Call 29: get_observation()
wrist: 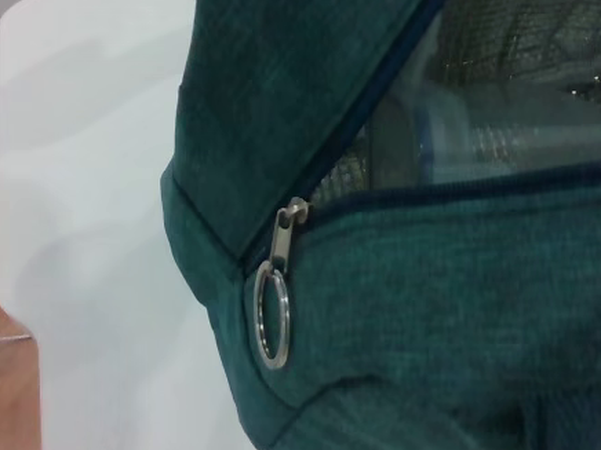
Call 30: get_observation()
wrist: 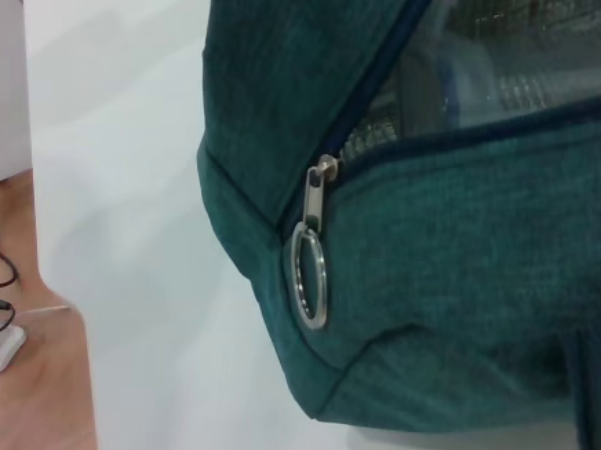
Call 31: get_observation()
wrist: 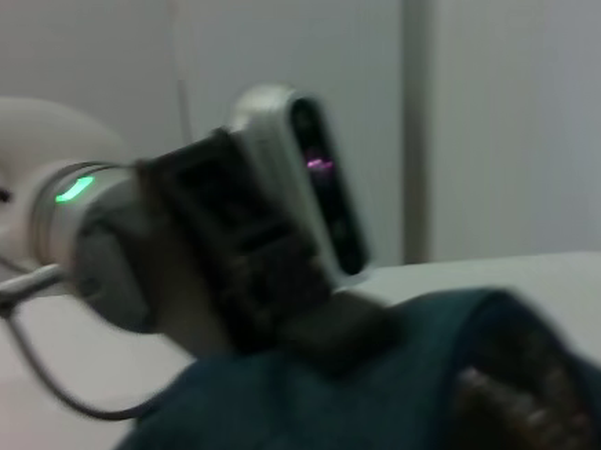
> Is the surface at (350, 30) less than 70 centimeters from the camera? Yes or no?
No
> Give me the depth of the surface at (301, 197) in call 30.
Roughly 23.4 centimeters from the viewpoint.
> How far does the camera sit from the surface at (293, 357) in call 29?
It's roughly 22.6 centimeters from the lens.
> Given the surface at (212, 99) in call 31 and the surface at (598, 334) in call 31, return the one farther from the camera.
The surface at (212, 99) in call 31 is farther.
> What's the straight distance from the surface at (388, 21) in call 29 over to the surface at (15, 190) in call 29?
They're about 41.1 centimeters apart.
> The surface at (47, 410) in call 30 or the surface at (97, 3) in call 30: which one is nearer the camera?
The closer one is the surface at (97, 3) in call 30.
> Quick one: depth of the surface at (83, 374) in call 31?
That's 63.4 centimeters.
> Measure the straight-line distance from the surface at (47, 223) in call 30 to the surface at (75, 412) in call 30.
Close to 98.4 centimeters.
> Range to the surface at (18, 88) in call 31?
That's 146.0 centimeters.
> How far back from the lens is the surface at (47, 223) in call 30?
I'd say 51.3 centimeters.
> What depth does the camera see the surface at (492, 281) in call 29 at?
Looks like 18.1 centimeters.
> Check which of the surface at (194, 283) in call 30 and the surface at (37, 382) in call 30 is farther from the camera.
I think the surface at (37, 382) in call 30.
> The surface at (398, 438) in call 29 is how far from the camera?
That's 21.2 centimeters.
